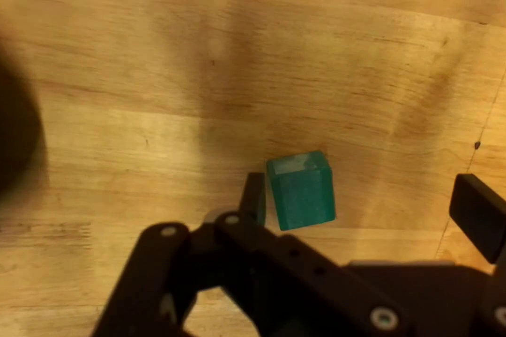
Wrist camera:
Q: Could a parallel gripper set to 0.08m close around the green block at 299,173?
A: Yes
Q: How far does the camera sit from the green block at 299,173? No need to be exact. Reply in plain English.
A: Measured from the camera, the green block at 299,173 is 8in away.
